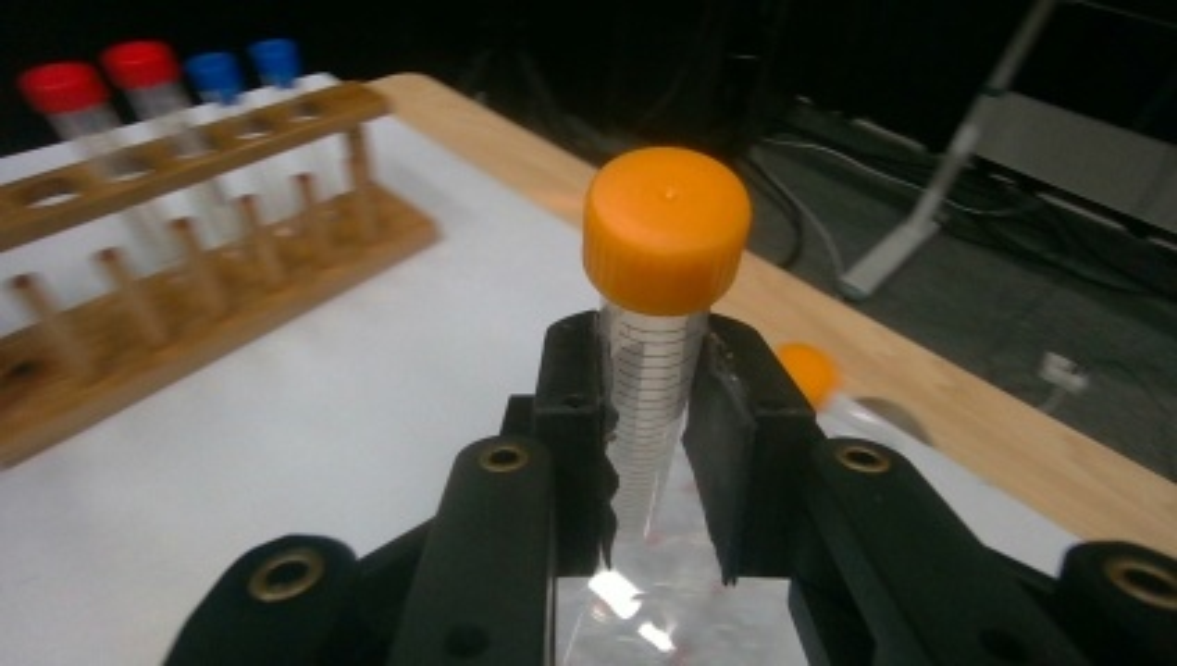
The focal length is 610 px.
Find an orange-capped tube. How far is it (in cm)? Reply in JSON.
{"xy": [667, 206], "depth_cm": 6.2}
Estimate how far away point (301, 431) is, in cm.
28.5
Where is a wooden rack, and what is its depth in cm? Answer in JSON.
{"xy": [104, 351], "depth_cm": 28.8}
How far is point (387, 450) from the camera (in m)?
0.281
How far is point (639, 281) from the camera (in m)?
0.063
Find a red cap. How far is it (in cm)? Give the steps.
Pixel: (62, 90)
Endpoints: (59, 62), (67, 111)
Size in pixels = √((67 - 59)² + (111 - 62)²) = 50 px
Physical size ≈ 2.0 cm
Distance from the camera = focal length · physical size / size in pixels = 610 · 2.0 / 50 = 24.4 cm
